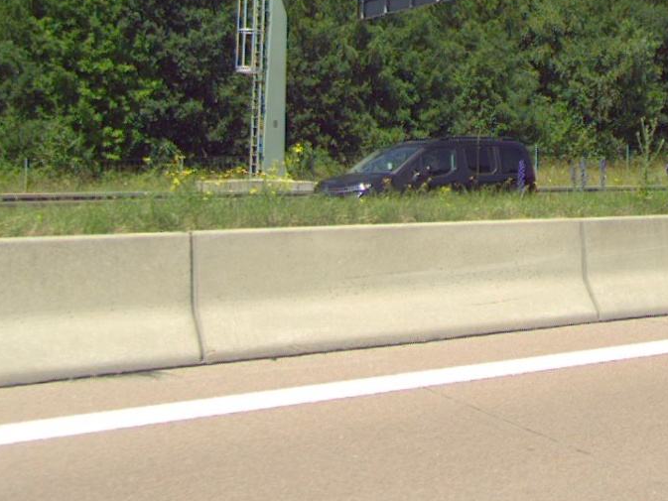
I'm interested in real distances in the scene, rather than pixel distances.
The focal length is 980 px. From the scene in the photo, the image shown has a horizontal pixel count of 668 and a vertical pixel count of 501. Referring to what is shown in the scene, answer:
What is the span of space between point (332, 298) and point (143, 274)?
4.64 feet

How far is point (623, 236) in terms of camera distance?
28.3 ft

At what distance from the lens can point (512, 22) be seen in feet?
159

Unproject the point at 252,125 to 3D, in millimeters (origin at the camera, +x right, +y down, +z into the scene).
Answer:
(-3088, -4579, 36948)

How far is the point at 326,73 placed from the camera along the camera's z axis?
39424mm

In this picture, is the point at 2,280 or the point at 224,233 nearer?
the point at 2,280

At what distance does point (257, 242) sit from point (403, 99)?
36.8 m

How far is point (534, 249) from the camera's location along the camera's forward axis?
807 cm

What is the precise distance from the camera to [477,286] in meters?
7.74

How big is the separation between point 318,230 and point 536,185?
4.05 metres

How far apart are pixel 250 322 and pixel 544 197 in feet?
10.6

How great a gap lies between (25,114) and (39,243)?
103 ft

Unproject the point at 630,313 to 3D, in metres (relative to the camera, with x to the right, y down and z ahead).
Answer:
(2.45, 0.49, 8.19)

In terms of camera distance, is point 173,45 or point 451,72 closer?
point 173,45

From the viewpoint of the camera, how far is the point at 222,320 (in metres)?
6.55

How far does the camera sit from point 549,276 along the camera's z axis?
8.14 meters

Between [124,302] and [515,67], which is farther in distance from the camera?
[515,67]

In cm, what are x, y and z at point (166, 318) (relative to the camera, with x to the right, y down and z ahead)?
(-109, 41, 644)

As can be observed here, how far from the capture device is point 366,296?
724 centimetres

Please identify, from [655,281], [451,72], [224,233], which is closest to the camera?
[224,233]

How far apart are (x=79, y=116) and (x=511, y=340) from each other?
3151 centimetres

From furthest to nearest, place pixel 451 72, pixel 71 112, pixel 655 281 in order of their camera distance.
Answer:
1. pixel 451 72
2. pixel 71 112
3. pixel 655 281

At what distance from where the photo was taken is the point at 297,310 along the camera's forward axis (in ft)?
22.8
